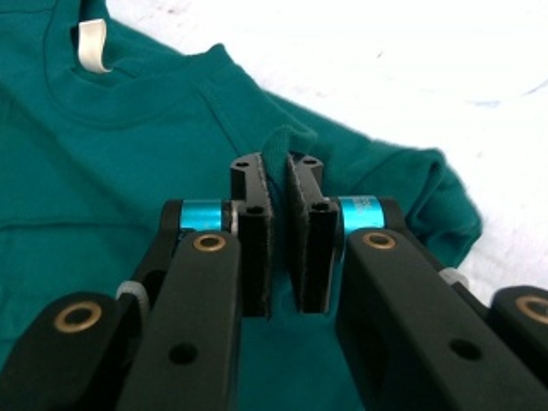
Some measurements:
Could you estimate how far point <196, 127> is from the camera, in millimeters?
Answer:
174 mm, roughly.
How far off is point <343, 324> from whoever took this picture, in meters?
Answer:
Depth: 0.082 m.
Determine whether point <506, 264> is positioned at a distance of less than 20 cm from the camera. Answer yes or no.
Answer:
Yes
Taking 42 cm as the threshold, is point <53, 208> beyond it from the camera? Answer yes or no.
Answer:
No
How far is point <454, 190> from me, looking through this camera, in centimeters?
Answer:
I'd say 13.8 cm.
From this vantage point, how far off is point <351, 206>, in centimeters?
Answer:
9.3 cm.
